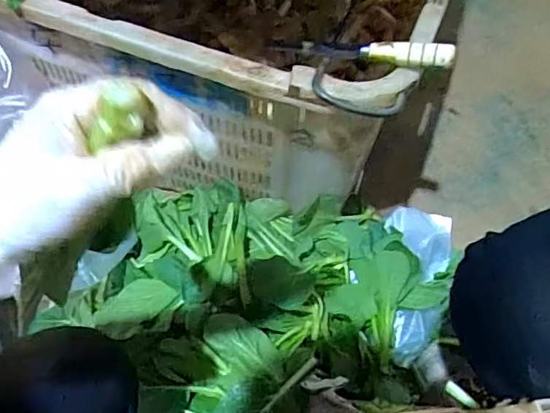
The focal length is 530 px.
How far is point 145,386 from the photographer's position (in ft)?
2.00

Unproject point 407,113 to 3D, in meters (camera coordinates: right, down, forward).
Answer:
(0.250, -0.176, 1.001)

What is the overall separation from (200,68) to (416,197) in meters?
0.48

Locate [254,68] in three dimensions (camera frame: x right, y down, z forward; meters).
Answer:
(-0.021, -0.140, 0.540)

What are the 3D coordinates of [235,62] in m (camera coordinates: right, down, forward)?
(-0.041, -0.150, 0.552)

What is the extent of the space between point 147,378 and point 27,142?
0.43 m

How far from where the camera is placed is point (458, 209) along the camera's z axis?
2.902 ft

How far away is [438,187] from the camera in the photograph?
907 millimetres

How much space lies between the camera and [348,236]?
0.78 m

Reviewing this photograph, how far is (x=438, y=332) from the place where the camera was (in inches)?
28.75

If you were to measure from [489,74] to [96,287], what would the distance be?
0.85m

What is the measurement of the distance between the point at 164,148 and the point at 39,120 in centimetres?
6.0

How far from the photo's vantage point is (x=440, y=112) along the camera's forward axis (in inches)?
39.52

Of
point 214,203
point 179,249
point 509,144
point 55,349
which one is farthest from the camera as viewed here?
point 509,144

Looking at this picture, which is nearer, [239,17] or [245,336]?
[245,336]

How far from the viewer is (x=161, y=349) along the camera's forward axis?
627mm

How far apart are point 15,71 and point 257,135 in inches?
12.61

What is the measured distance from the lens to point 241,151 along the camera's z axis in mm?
686

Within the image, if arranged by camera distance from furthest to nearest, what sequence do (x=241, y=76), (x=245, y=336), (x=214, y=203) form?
1. (x=214, y=203)
2. (x=245, y=336)
3. (x=241, y=76)

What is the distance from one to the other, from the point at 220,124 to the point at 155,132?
1.309 ft

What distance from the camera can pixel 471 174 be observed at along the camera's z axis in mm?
923

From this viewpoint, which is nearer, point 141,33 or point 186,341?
point 141,33

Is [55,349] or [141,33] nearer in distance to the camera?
[55,349]
